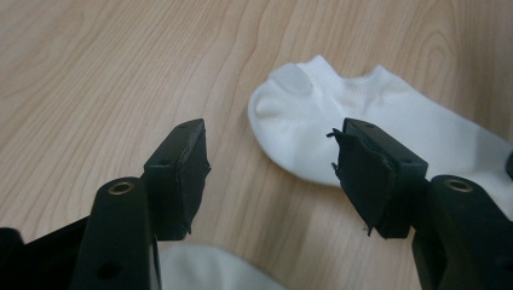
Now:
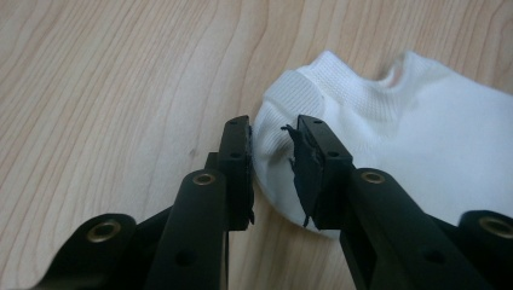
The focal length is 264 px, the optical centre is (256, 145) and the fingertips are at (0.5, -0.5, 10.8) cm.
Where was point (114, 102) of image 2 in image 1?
[136, 96]
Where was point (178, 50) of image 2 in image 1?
[188, 60]
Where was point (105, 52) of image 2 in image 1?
[132, 61]
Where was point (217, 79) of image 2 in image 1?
[216, 81]
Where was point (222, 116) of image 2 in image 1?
[219, 108]
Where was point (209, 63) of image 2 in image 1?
[212, 70]
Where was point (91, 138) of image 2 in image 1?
[117, 121]
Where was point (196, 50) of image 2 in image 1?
[202, 61]
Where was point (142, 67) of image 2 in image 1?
[159, 72]
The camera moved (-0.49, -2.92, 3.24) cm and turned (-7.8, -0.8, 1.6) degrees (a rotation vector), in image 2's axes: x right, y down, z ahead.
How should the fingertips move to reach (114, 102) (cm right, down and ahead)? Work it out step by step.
In image 1: (136, 96)
Lens distortion: small
Without the rotation = (136, 96) rotated by (7.8, 0.8, -1.6) degrees = (135, 62)
Disparity in y = 62 - 102 = -40 px
Pixels from centre = 62 - 145 = -83 px
Depth = (focal length * move down - pixels from centre * move ahead) / disparity = (264 * (-2.92) - (-83) * 3.24) / (-40) = (-770.88 - (-268.92)) / (-40) = -501.96 / (-40) = 12.5 cm
Right of the camera = (x - centre x) * depth / focal length = (114 - 256) * 12.5 / 264 = -6.7 cm
Down from the camera = (y - centre y) * depth / focal length = (102 - 145) * 12.5 / 264 = -2.0 cm
Offset = (right, down, depth) - fingertips = (-6.7, -2.0, 12.5) - (0.5, -0.5, 10.8) = (-7.2, -1.5, 1.7) cm
Between the fingers? no
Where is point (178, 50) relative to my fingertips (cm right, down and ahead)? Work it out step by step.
In image 1: (188, 60)
Lens distortion: small
Without the rotation = (188, 60) rotated by (7.8, 0.8, -1.6) degrees = (185, 21)
Disparity in y = 21 - 50 = -29 px
Pixels from centre = 21 - 145 = -124 px
Depth = (focal length * move down - pixels from centre * move ahead) / disparity = (264 * (-2.92) - (-124) * 3.24) / (-29) = (-770.88 - (-401.76)) / (-29) = -369.12 / (-29) = 12.7 cm
Right of the camera = (x - centre x) * depth / focal length = (178 - 256) * 12.7 / 264 = -3.8 cm
Down from the camera = (y - centre y) * depth / focal length = (50 - 145) * 12.7 / 264 = -4.6 cm
Offset = (right, down, depth) - fingertips = (-3.8, -4.6, 12.7) - (0.5, -0.5, 10.8) = (-4.3, -4.1, 1.9) cm
Between the fingers? no
